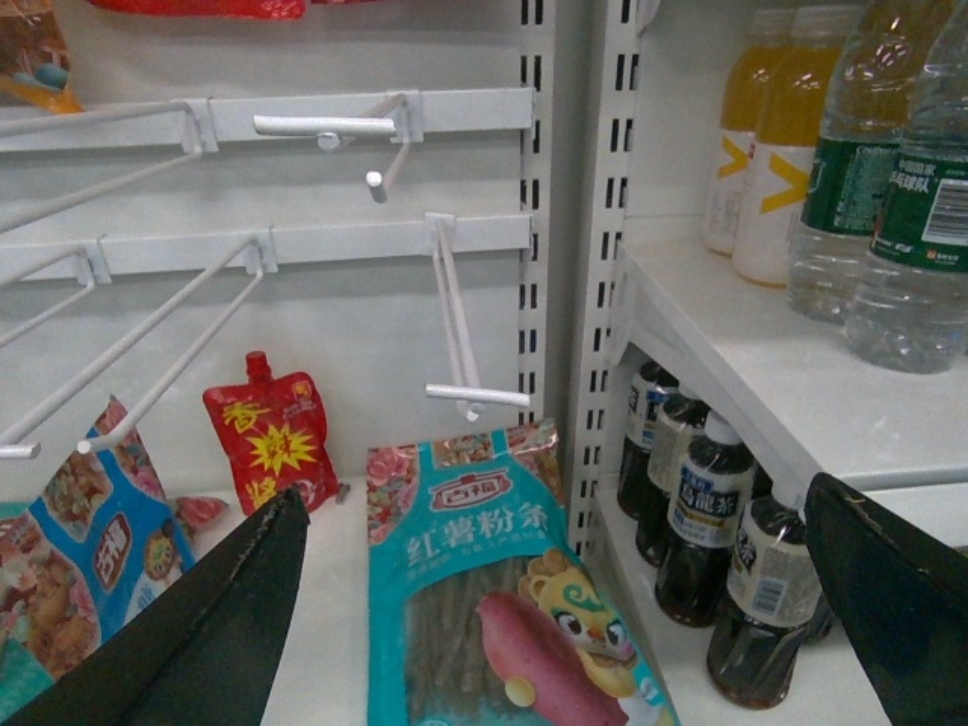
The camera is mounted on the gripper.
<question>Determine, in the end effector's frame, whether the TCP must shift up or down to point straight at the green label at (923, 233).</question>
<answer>down</answer>
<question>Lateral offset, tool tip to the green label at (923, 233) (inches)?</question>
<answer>right 8.4</answer>
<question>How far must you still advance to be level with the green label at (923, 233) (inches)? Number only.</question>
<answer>9.0</answer>
